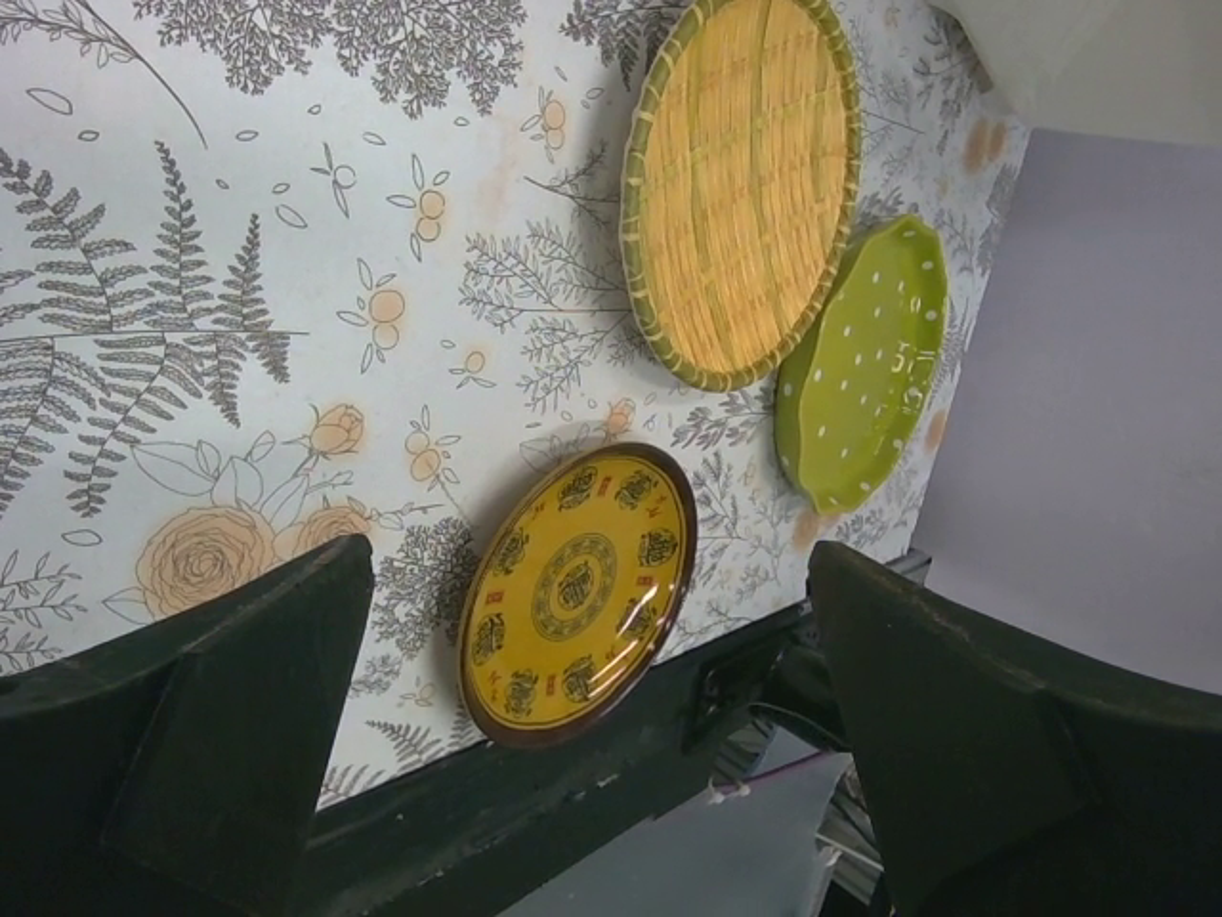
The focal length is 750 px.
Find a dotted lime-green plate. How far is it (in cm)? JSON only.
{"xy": [854, 383], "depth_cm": 49.6}
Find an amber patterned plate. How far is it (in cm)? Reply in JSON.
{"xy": [579, 587], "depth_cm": 35.8}
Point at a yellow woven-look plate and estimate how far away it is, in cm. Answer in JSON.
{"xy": [745, 144], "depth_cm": 33.9}
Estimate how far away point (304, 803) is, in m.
0.12
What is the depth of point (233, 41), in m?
0.19
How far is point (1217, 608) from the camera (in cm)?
59.6
